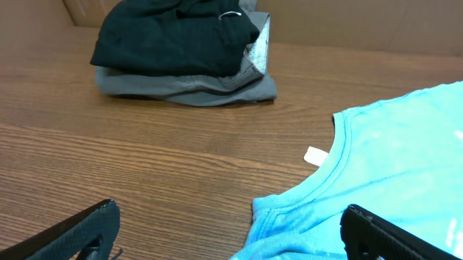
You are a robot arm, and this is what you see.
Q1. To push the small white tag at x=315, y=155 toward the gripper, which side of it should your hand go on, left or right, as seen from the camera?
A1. Right.

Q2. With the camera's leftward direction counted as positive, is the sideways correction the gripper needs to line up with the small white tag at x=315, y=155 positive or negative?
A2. Negative.

